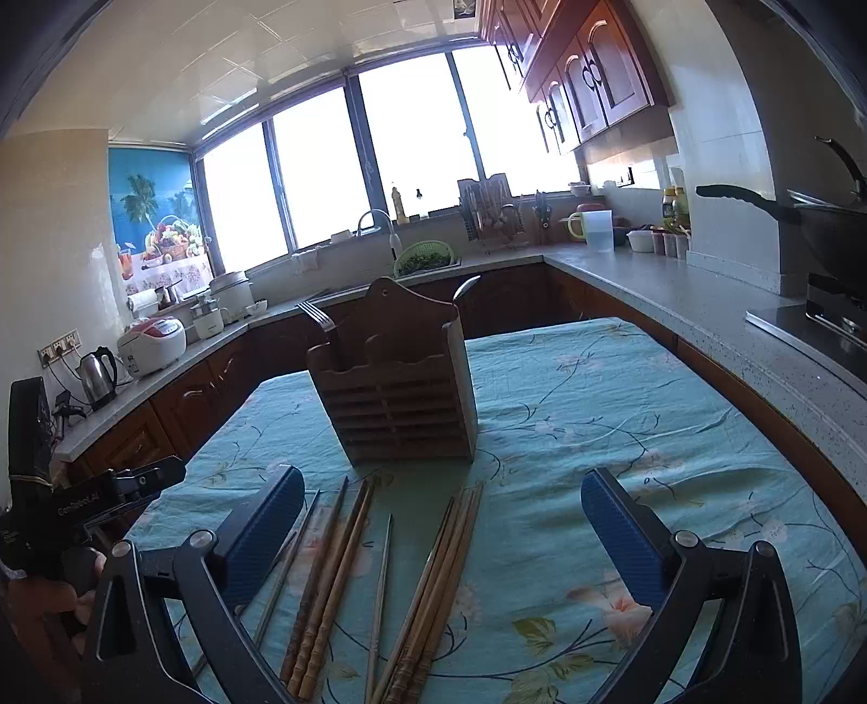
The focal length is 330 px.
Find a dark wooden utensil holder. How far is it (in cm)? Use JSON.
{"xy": [401, 399], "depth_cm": 31.1}
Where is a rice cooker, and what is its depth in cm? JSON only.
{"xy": [157, 348], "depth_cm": 96.6}
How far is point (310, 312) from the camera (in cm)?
34.6
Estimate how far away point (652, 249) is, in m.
0.94
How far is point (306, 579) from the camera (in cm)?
21.7
